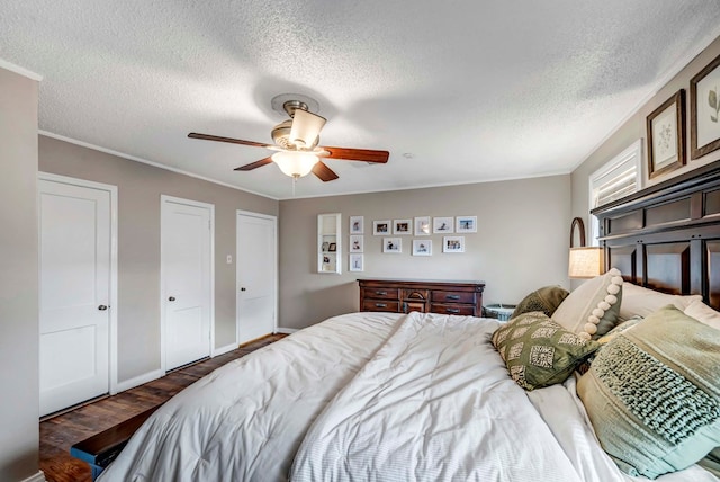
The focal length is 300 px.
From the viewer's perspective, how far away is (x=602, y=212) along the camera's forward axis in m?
2.26

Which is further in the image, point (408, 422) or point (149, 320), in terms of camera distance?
point (149, 320)

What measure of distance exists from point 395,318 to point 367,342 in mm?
768

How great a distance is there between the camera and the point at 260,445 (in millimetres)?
976

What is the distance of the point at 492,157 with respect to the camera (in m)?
3.12

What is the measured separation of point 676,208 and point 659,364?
1.05 m

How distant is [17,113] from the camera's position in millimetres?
1721

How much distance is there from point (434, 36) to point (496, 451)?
1629 mm

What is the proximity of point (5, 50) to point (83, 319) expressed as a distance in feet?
7.25

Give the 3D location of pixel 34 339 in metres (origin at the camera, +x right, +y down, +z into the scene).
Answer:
(-1.92, 0.58, 1.79)

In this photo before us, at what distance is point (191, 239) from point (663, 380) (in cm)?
418

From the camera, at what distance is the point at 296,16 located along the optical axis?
1.28 meters

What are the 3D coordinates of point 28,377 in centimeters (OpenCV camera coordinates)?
(-193, 80, 176)

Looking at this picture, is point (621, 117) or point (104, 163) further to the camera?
point (104, 163)

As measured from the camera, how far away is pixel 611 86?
5.93ft

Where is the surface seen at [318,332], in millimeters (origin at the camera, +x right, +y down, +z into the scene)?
(-280, 625, 2062)

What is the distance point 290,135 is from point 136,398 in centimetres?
296

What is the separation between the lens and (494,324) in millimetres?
2295

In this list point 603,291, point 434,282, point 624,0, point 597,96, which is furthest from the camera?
point 434,282

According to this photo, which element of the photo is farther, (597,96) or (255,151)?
(255,151)

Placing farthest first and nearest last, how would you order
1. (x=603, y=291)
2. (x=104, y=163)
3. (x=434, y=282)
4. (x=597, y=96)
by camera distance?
(x=434, y=282)
(x=104, y=163)
(x=597, y=96)
(x=603, y=291)

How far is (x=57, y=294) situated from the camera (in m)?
2.62

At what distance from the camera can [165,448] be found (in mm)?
1063
